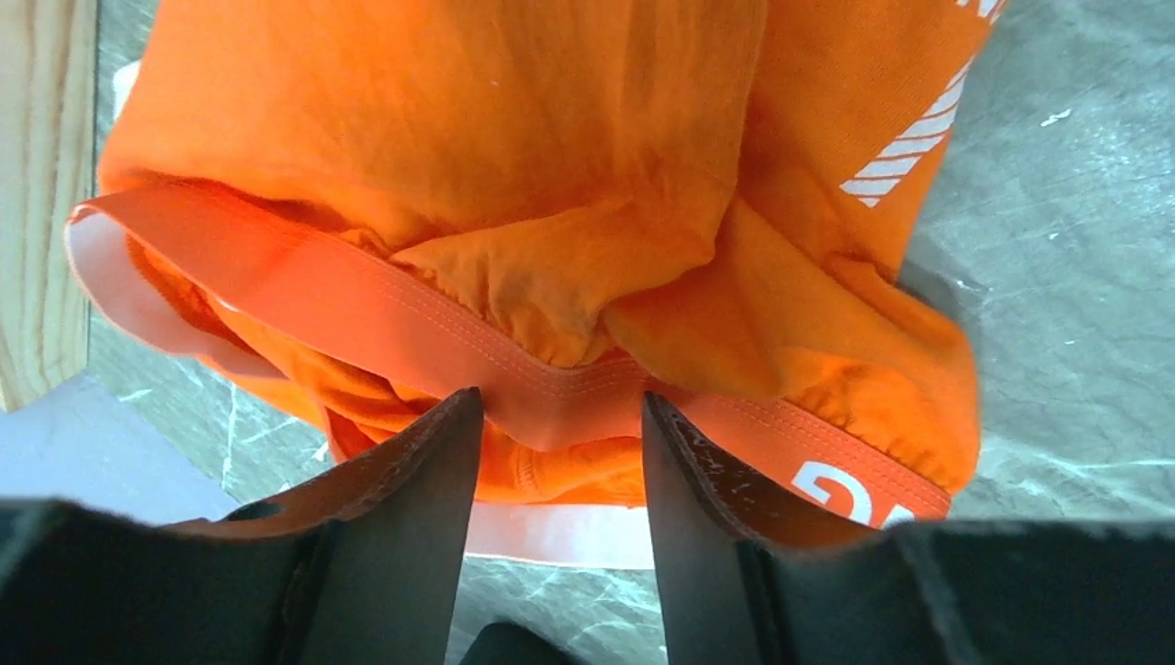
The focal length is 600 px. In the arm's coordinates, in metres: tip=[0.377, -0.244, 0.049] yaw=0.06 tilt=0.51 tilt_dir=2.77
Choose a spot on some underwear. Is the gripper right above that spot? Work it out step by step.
Underwear: pixel (560, 204)
Spot straight below the gripper: (561, 406)
Offset right in the image ≈ -0.007 m
Offset up in the image ≈ 0.048 m
Image right, in the arm's axes = (cos(yaw), sin(yaw)) = (cos(0.06), sin(0.06)) = (0.998, 0.060)
Image up, in the arm's axes = (-sin(yaw), cos(yaw)) = (-0.060, 0.998)
Move = offset right · image right + offset up · image up = -0.007 · (0.998, 0.060) + 0.048 · (-0.060, 0.998) = (-0.010, 0.047) m
New position = tip + move = (0.377, -0.244) + (-0.010, 0.047) = (0.367, -0.197) m
Distance to move = √((-0.010)² + 0.047²) = 0.048 m
Lined up (within 0.02 m)? 0.048 ≥ 0.02, so no
